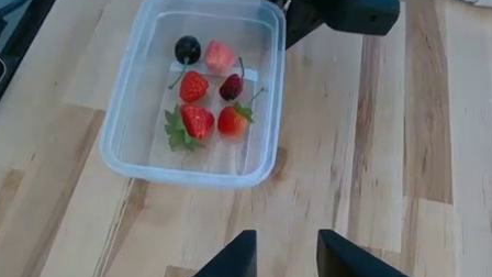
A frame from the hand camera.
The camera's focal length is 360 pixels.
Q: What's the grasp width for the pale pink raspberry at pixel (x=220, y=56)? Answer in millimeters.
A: About 28 millimeters.
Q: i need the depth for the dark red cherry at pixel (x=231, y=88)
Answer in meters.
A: Roughly 0.305 meters from the viewpoint.
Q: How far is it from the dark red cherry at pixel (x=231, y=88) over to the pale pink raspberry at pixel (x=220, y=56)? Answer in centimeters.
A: Straight line: 3.6 centimeters.
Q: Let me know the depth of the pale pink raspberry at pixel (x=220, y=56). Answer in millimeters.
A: The camera is 318 millimeters from the pale pink raspberry at pixel (x=220, y=56).
